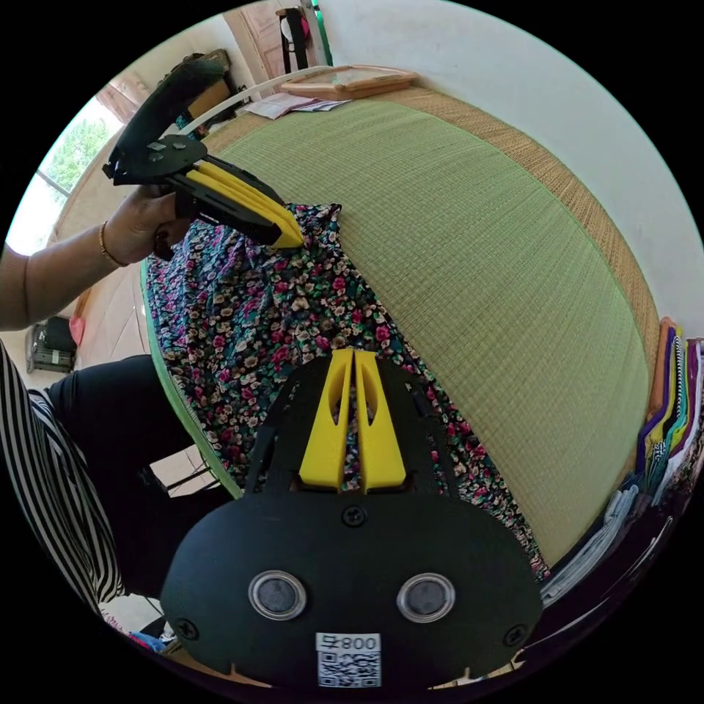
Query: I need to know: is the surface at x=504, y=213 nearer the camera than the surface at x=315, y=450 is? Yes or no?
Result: No.
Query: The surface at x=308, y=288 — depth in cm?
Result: It's about 17.5 cm away.
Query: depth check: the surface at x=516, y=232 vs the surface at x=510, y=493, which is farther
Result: Looks like the surface at x=516, y=232.
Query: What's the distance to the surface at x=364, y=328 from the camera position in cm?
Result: Close to 17.1 cm.
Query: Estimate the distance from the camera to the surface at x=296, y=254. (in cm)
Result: It's roughly 17.9 cm from the lens.
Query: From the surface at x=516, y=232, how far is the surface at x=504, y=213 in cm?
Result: Just about 3.0 cm.
